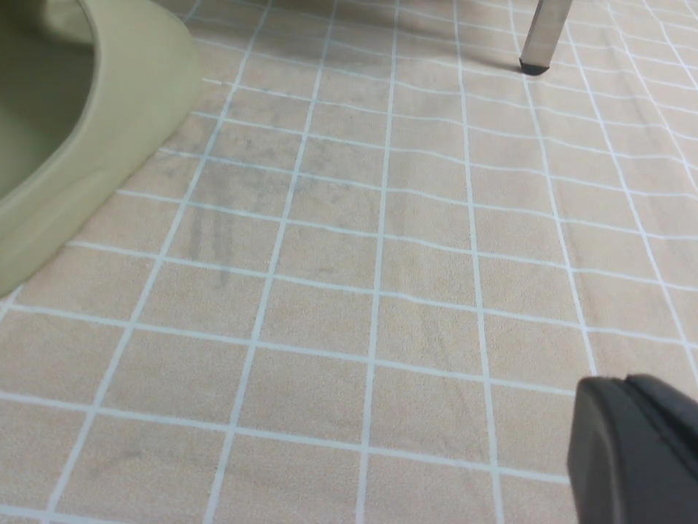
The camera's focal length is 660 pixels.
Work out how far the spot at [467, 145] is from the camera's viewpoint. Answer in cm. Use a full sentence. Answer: The range from the camera to the spot at [467, 145] is 40.6 cm.
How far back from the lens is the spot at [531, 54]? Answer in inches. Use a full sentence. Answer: The estimated depth of the spot at [531, 54] from the camera is 18.9 in.
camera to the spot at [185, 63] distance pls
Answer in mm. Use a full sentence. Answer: The distance between the lens and the spot at [185, 63] is 367 mm.
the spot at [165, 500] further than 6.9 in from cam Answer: yes
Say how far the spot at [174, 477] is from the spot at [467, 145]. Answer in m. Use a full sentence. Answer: As the crow flies, the spot at [174, 477] to the spot at [467, 145] is 0.267 m.
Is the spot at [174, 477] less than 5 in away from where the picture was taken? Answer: no
